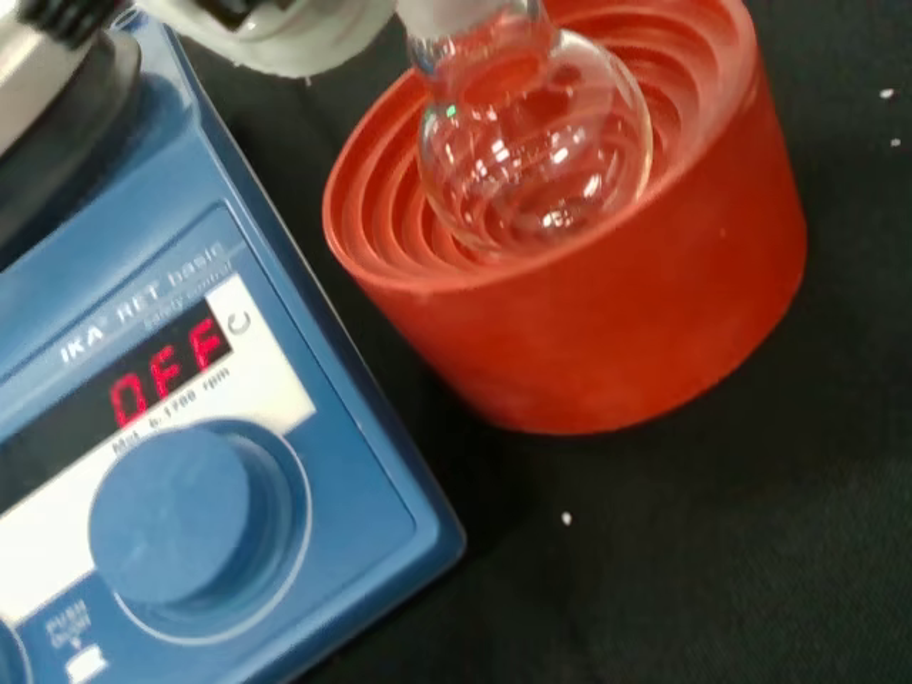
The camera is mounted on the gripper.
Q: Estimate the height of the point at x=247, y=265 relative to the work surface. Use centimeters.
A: around 5 centimeters
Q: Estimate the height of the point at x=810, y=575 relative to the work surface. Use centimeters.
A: around 0 centimeters
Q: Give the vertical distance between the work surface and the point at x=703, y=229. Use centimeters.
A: around 4 centimeters
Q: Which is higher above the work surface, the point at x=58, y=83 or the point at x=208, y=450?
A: the point at x=58, y=83
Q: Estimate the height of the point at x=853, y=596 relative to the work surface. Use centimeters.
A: around 0 centimeters
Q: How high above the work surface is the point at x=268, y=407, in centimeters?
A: around 4 centimeters
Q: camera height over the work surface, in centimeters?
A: around 14 centimeters
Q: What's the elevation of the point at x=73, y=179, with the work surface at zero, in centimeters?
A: around 6 centimeters
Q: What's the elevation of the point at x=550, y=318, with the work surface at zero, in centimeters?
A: around 4 centimeters
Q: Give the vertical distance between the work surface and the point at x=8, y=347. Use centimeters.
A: around 6 centimeters
